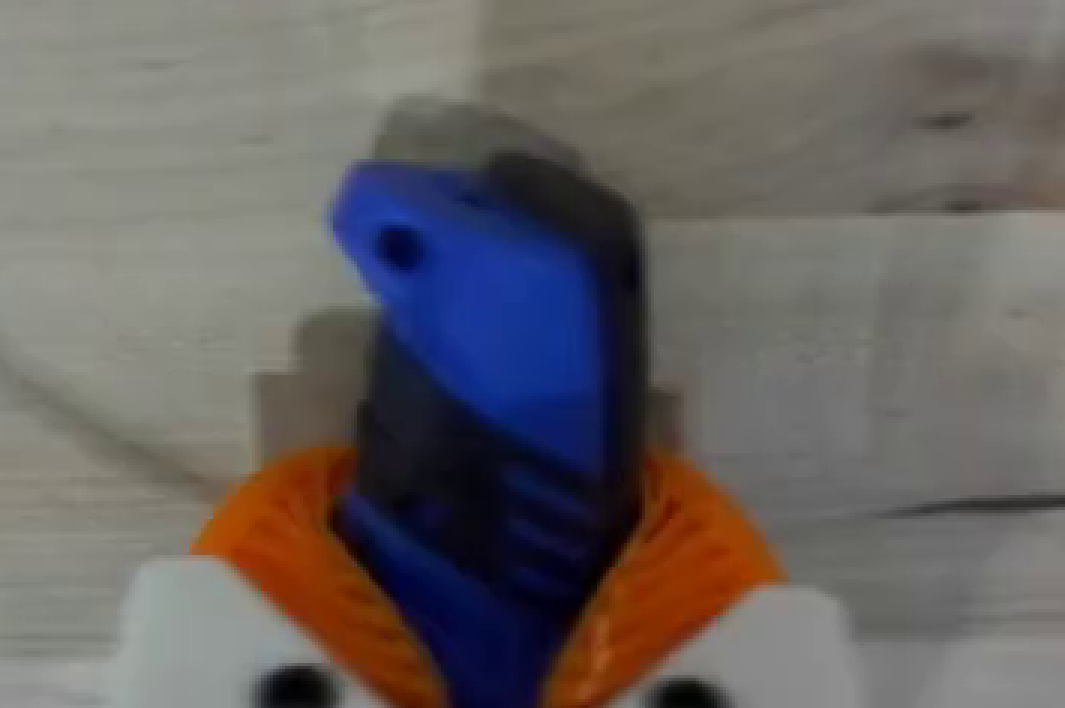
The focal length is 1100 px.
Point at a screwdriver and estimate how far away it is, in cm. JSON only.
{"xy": [499, 289], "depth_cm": 16.7}
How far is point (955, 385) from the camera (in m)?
0.20
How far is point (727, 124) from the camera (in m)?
0.18
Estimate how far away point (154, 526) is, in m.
0.21
